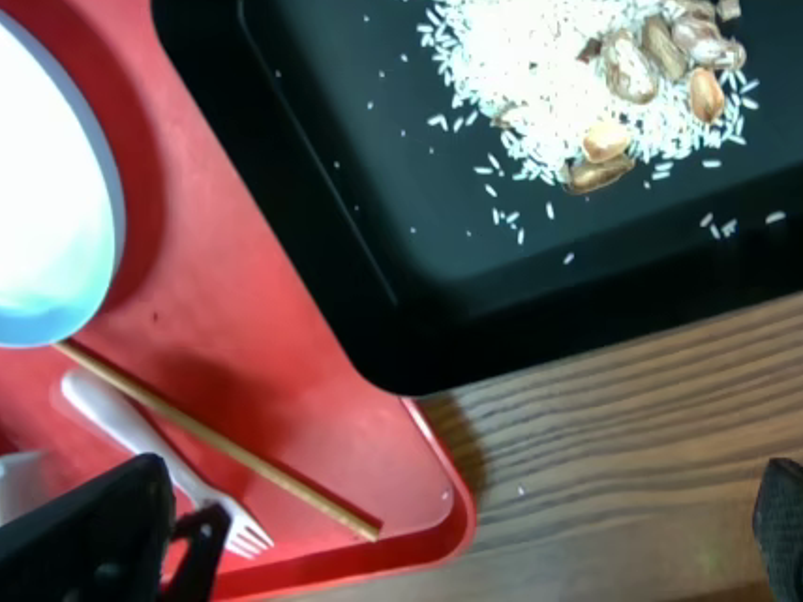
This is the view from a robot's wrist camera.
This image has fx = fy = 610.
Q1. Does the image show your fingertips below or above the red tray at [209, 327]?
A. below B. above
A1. A. below

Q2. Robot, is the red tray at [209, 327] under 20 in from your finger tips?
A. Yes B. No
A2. A. Yes

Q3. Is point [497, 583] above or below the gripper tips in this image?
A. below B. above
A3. A. below

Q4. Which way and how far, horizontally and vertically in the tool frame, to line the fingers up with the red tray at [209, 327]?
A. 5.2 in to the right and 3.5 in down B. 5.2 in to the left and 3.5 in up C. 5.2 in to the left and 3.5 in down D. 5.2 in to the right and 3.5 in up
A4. C. 5.2 in to the left and 3.5 in down

